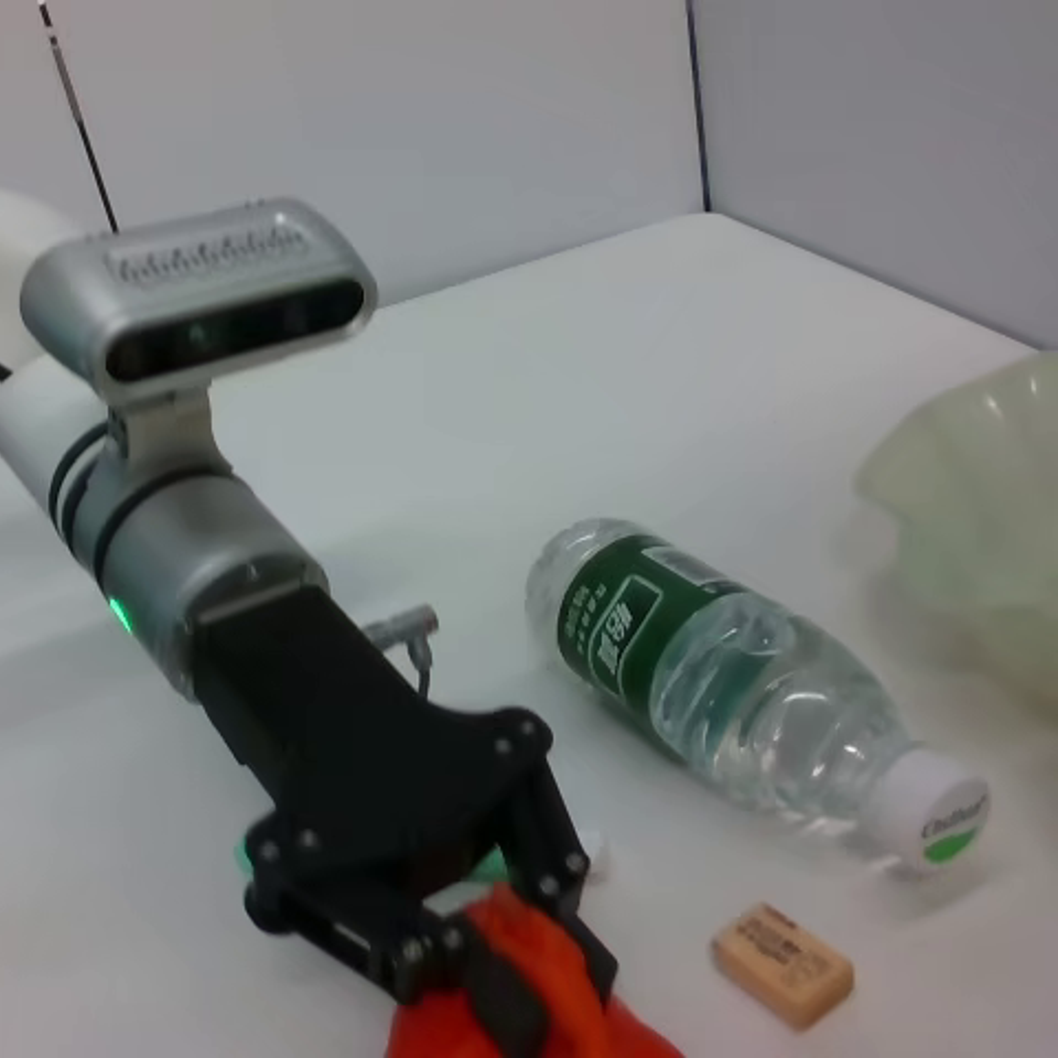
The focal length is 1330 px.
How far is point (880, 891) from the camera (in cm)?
39.7
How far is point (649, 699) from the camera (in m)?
0.44
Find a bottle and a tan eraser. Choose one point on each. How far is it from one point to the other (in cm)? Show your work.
Bottle: at (737, 684), depth ≈ 41.8 cm
Tan eraser: at (772, 957), depth ≈ 36.9 cm
Gap in the image plane ≈ 6.9 cm
Depth gap = 41.8 − 36.9 = 4.9 cm
Total distance = √(gap in the image plane² + depth gap²) = √(6.9² + 4.9²) = 8.5 cm
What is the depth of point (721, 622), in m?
0.43
